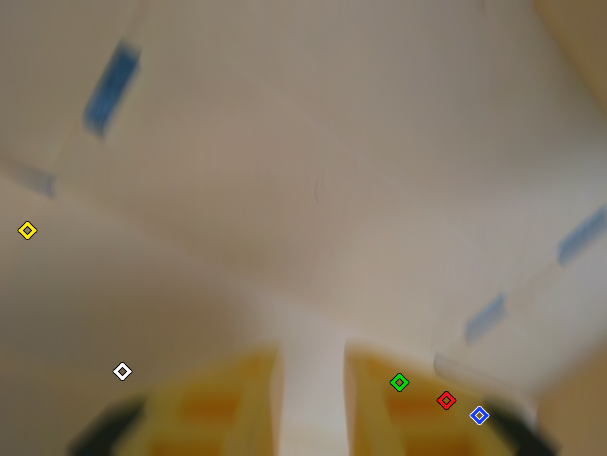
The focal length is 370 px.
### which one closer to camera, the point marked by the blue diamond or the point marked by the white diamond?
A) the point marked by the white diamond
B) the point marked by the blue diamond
B) the point marked by the blue diamond

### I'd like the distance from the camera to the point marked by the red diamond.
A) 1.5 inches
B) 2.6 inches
B) 2.6 inches

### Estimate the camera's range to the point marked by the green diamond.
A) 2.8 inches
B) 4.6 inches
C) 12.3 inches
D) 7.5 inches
A) 2.8 inches

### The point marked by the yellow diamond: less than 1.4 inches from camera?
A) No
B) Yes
A) No

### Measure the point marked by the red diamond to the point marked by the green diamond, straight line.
0.4 inches.

